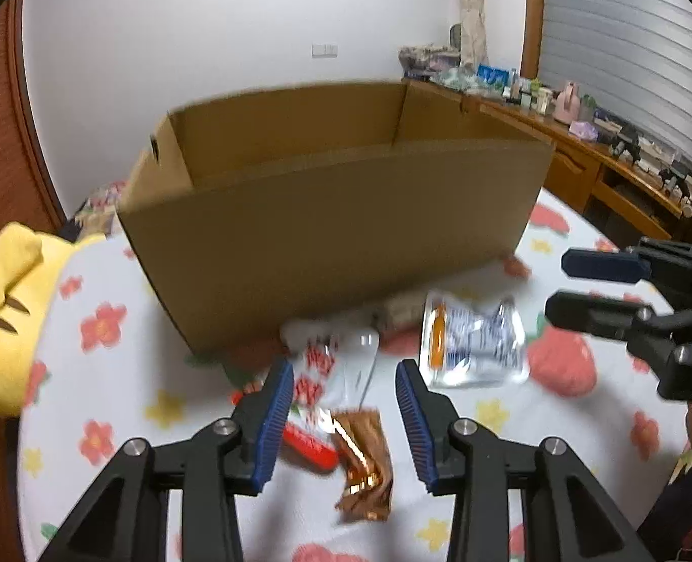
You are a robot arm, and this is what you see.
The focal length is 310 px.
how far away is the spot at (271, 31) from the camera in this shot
1.382 m

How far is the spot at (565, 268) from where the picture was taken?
0.153 m

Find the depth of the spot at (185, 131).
0.281 m

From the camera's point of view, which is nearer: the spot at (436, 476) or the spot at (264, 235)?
the spot at (436, 476)

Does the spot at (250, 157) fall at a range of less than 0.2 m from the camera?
no

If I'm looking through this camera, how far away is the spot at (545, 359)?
0.196 m

